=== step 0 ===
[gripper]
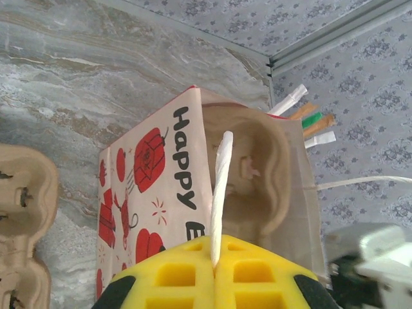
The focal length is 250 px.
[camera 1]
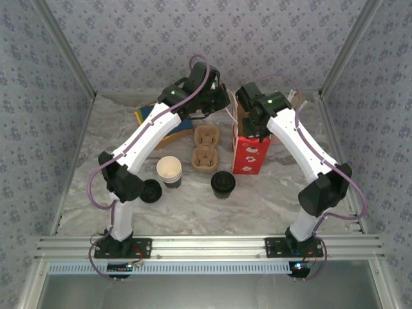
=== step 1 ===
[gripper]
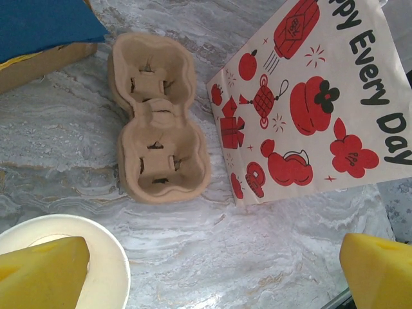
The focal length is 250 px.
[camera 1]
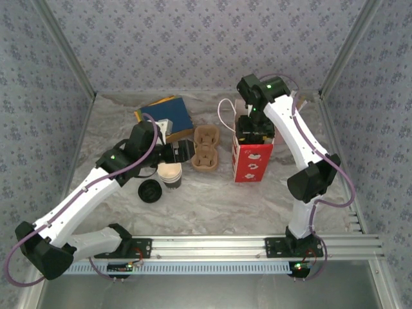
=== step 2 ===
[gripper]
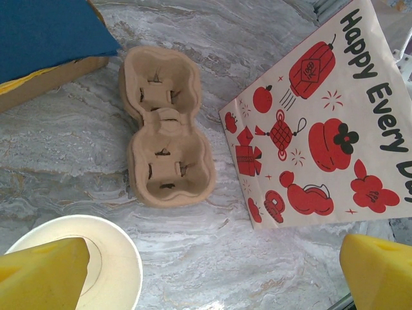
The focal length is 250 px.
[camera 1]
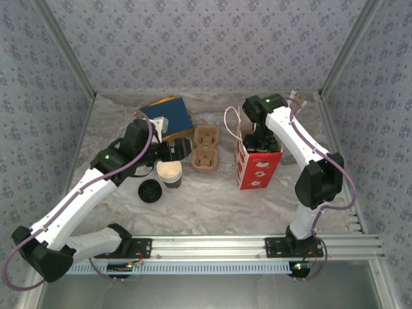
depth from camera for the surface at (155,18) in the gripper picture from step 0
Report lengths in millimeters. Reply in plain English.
Maybe 469 millimetres.
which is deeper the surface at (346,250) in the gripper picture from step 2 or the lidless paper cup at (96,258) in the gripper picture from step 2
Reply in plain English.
The lidless paper cup at (96,258) in the gripper picture from step 2, it's more distant.
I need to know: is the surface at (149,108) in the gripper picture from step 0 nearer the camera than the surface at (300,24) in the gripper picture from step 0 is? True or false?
true
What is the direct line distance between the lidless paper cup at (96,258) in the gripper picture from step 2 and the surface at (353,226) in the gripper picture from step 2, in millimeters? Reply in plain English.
Roughly 518 millimetres.
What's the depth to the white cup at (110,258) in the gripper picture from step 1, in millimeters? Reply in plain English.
It's roughly 176 millimetres from the lens.
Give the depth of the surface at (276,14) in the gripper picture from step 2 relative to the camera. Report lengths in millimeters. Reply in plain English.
The surface at (276,14) in the gripper picture from step 2 sits about 623 millimetres away.
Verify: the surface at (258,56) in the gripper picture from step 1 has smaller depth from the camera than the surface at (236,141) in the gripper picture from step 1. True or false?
true
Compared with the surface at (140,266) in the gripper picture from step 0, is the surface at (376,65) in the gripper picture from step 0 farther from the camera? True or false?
true
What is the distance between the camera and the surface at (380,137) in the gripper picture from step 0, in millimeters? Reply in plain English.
Looks like 533 millimetres.
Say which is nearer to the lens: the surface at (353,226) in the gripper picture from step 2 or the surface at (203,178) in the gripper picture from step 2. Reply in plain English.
It's the surface at (203,178) in the gripper picture from step 2.
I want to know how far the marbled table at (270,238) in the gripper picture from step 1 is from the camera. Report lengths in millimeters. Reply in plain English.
Maybe 415 millimetres.
